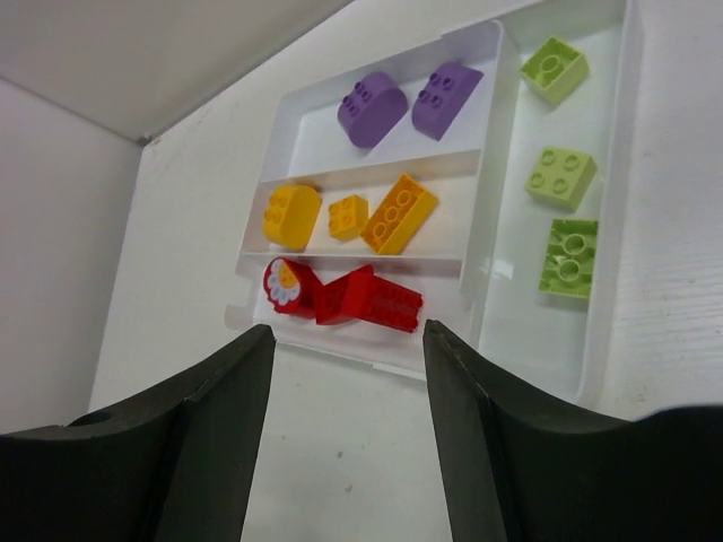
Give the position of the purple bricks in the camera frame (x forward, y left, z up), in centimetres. (38.7, -0.8, 14.5)
